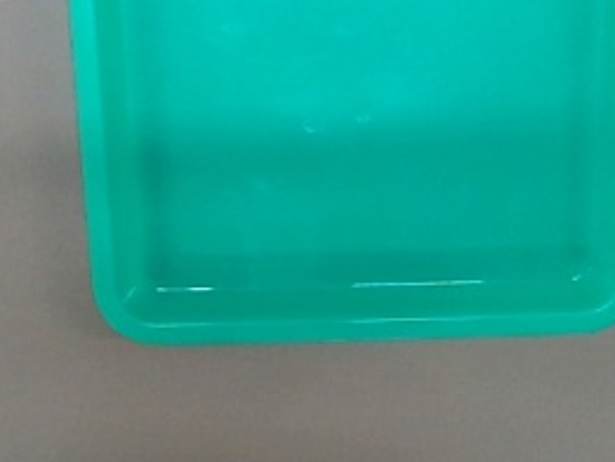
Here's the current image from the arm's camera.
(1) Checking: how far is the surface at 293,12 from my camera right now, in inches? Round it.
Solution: 21 in.
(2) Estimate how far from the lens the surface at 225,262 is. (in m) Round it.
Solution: About 0.57 m.
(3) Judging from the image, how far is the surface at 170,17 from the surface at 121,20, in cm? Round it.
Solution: Estimated: 3 cm.
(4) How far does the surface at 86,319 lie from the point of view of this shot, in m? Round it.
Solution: About 0.58 m from the camera.
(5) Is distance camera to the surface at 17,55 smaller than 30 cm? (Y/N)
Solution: N
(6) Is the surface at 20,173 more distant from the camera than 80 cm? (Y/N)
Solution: N
